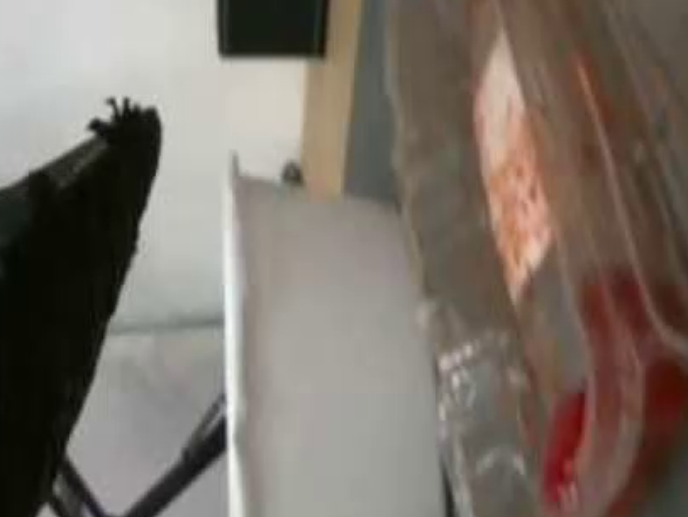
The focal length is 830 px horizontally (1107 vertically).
farther object (the spot at pixel 656,95 | the spot at pixel 141,365)	the spot at pixel 141,365
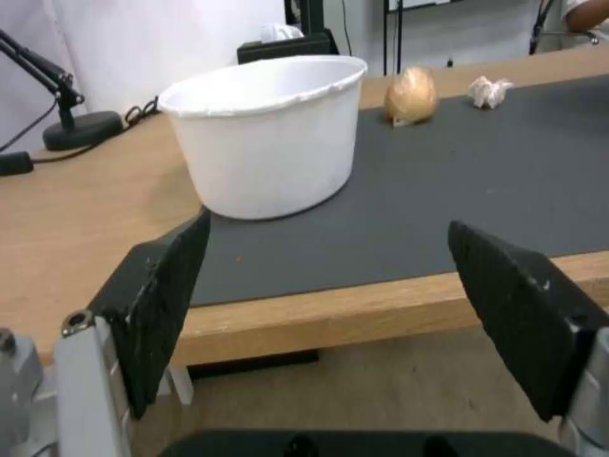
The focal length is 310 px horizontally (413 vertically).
farther object (the spot at pixel 390,347 | the spot at pixel 327,225)	the spot at pixel 390,347
